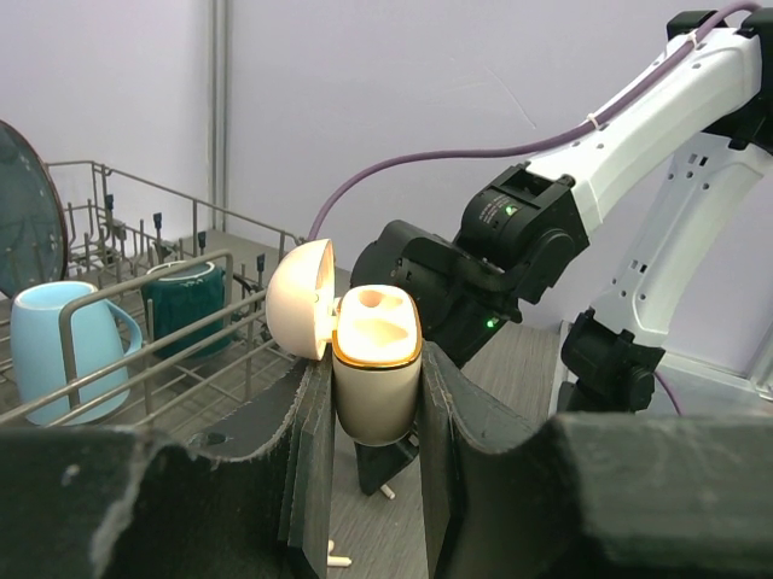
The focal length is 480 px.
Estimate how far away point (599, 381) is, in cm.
46.2
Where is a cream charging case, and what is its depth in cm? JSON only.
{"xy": [371, 326], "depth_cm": 11.7}
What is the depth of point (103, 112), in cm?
72.0
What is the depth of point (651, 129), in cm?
33.8
